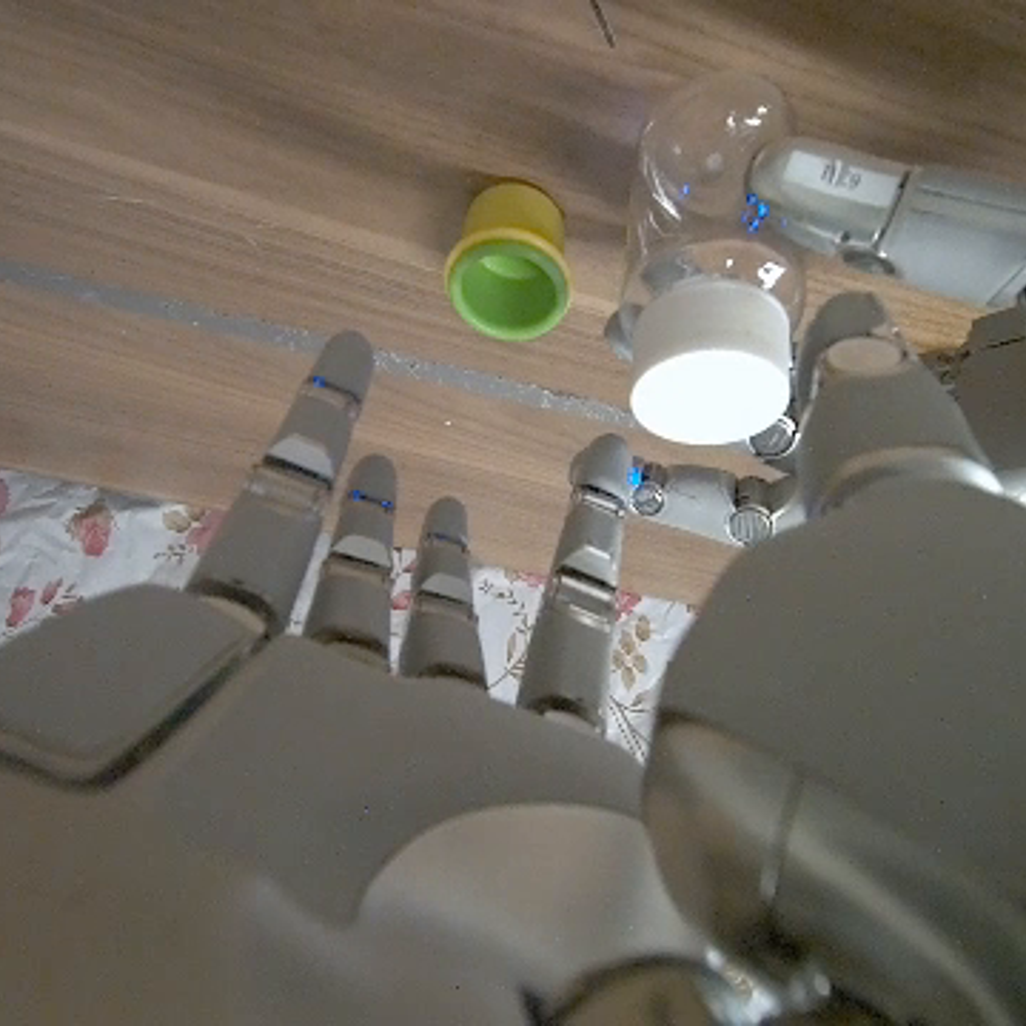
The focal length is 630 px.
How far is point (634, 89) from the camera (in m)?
0.227
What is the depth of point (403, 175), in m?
0.263
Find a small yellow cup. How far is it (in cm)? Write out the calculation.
Pixel: (503, 269)
Opposite edges: (448, 262), (565, 262)
Size in pixels = 565 - 448 = 117 px
True size: about 4.6 cm
Depth = focal length * true size / size in pixels = 630 * 4.6 / 117 = 24.8 cm
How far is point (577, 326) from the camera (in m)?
0.330
